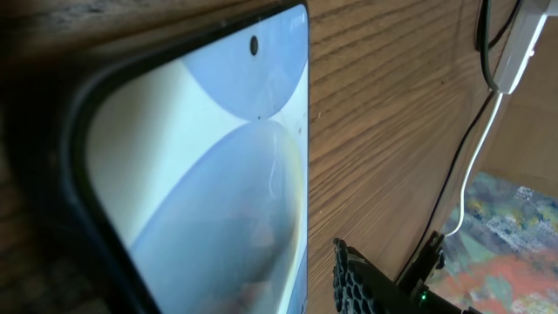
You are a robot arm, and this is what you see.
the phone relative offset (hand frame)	2.0 centimetres to the left, 5.2 centimetres up and 1.7 centimetres back
